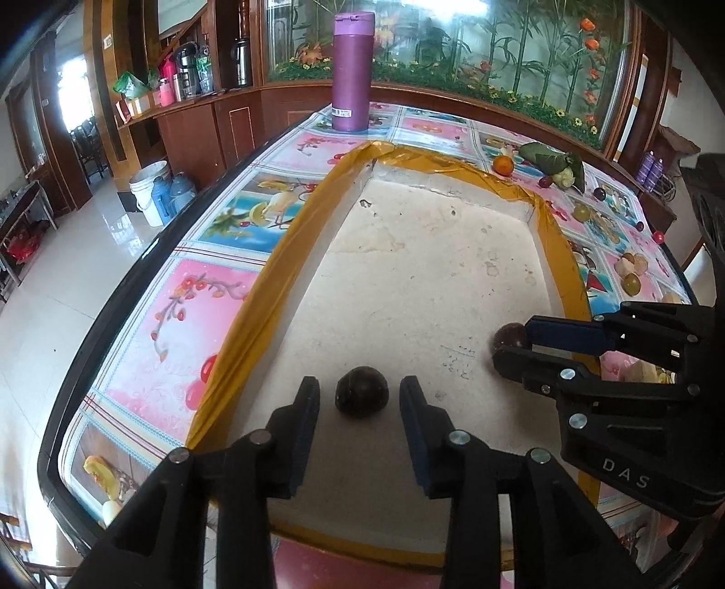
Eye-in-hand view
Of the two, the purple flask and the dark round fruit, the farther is the purple flask.
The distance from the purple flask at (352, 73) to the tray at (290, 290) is 382mm.
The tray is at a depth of 153mm.
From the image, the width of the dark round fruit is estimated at 26mm.
